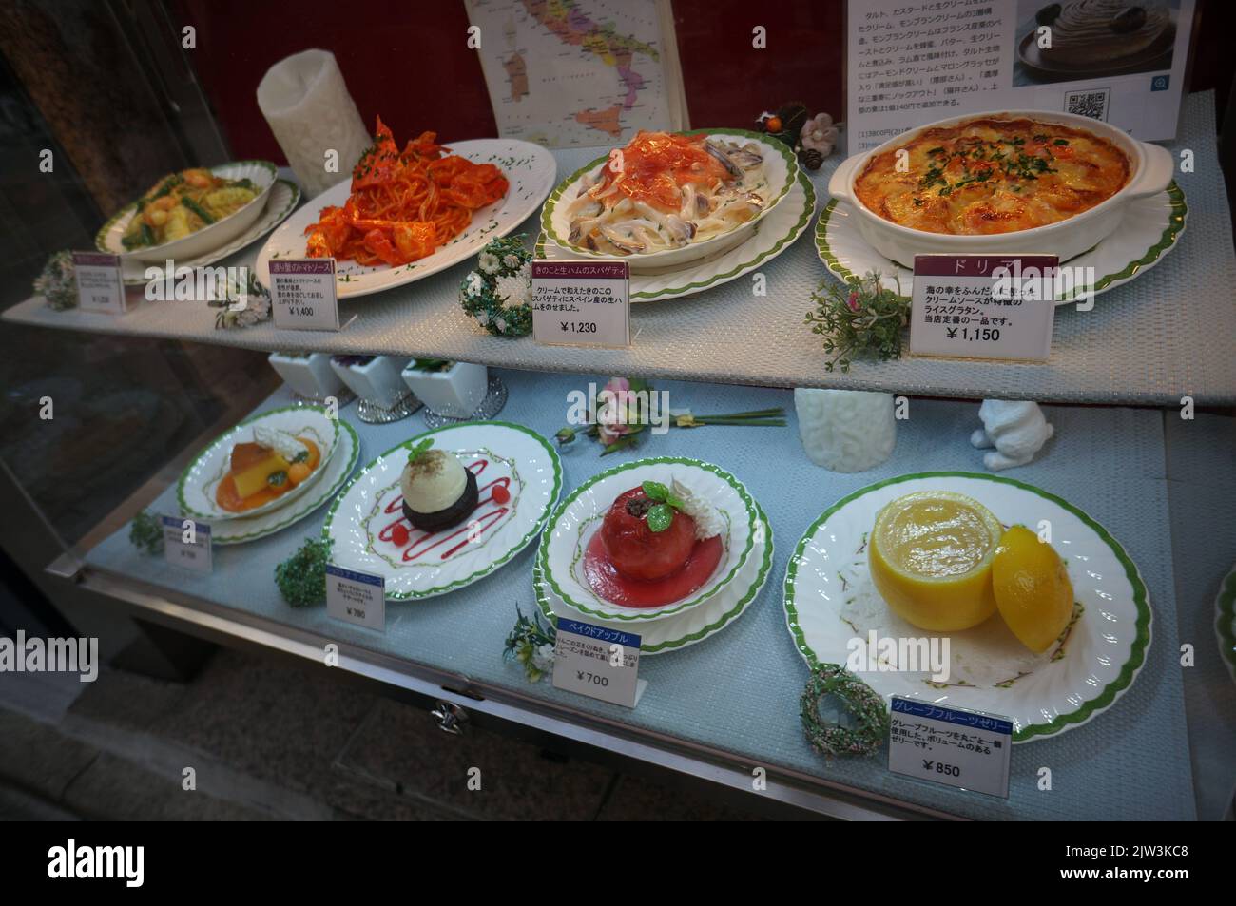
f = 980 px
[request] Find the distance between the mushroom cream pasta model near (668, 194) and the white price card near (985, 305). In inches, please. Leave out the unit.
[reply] 11.0
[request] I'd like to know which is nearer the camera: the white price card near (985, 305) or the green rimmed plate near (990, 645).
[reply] white price card
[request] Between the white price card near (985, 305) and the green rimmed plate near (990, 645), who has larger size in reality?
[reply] green rimmed plate
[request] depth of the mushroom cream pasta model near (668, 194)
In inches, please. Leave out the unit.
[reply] 30.8
